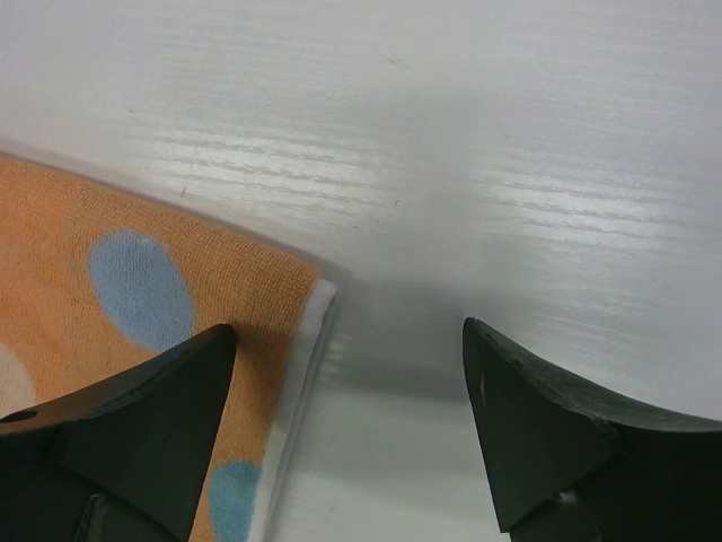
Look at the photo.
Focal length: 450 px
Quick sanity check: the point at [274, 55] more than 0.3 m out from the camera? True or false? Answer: False
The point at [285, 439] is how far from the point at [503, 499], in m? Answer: Approximately 0.082 m
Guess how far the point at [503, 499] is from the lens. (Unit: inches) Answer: Approximately 4.2 in
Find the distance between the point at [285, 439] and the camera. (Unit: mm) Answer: Approximately 160 mm
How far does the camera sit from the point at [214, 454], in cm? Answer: Approximately 16.8 cm
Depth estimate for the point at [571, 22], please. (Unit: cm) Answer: Approximately 13.1 cm
